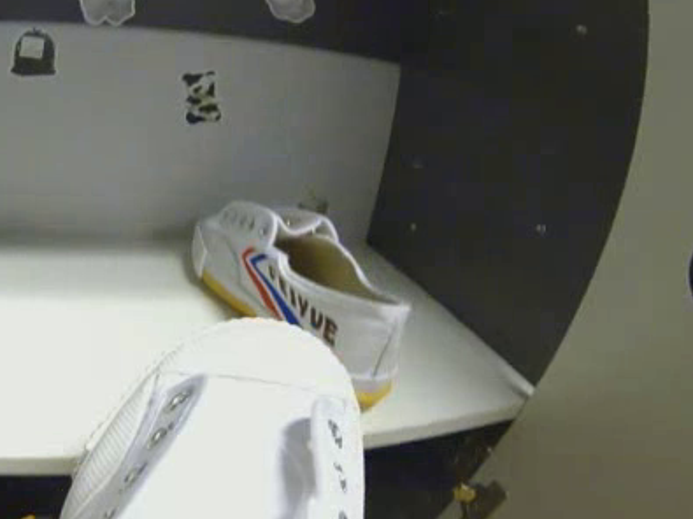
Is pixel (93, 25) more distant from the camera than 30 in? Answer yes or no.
No
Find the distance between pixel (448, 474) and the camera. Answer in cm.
43.8 cm
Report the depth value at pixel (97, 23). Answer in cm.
37.1 cm
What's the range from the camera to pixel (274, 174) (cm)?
50.5 cm
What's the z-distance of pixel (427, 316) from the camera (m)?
0.464 m
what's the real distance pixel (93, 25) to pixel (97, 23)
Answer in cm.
0.3 cm
